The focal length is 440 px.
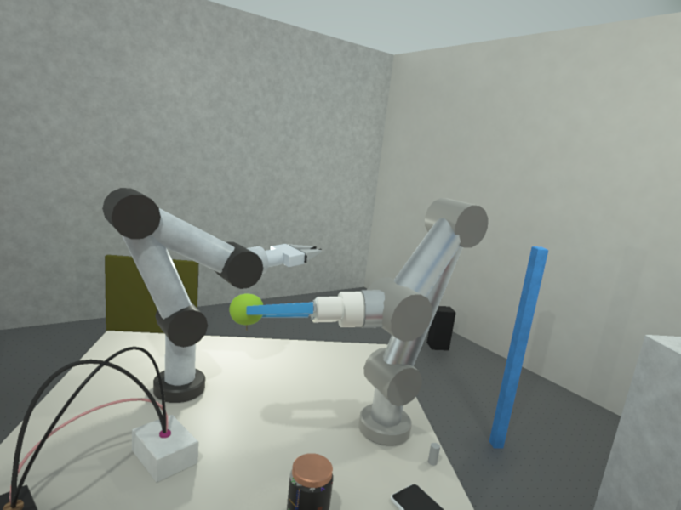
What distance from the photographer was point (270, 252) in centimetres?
115.8

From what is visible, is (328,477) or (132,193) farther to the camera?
(132,193)

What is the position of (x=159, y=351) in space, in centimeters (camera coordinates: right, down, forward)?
(-54.1, 28.9, 131.5)

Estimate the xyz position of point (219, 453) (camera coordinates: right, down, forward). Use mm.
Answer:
(-255, 417, 922)

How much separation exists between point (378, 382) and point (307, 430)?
0.21 m

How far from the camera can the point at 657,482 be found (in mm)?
1672

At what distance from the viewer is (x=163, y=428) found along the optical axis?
878mm

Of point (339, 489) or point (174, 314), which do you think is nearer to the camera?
point (339, 489)

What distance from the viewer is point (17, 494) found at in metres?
0.68

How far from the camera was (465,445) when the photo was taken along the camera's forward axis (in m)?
2.43

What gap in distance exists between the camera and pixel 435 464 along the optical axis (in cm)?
95.9

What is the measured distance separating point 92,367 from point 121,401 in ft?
1.40

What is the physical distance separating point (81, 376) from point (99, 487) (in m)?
0.42

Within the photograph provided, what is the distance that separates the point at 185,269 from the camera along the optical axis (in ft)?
8.55

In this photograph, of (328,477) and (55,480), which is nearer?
(328,477)

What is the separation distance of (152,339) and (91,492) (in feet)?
2.07

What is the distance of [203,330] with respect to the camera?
1.07 meters
